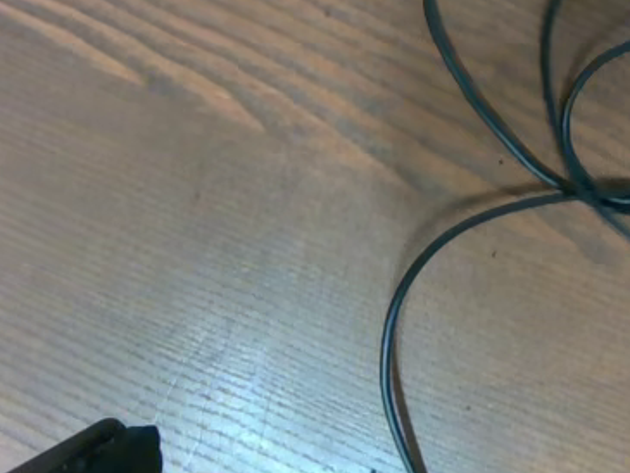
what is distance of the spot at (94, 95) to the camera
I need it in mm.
around 284 mm
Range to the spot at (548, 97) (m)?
around 0.254 m
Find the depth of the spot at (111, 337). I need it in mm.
around 282 mm
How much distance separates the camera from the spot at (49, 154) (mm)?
around 287 mm
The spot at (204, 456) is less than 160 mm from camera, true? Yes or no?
no
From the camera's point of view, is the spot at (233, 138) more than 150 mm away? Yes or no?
yes
